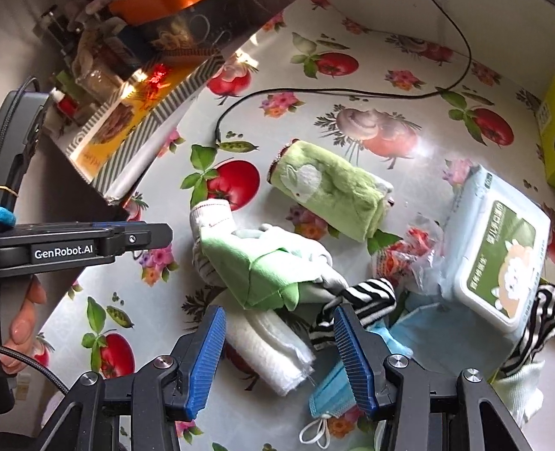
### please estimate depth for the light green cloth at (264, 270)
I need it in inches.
Close to 6.6 in.

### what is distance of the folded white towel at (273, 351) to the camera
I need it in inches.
Around 7.5 in.

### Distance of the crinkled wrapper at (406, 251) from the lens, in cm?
The crinkled wrapper at (406, 251) sits about 18.7 cm away.

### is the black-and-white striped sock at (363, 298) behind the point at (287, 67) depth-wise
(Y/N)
N.

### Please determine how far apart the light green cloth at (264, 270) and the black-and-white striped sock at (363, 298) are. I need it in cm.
roughly 6.9 cm

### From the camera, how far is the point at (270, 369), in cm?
About 18.2 cm from the camera.

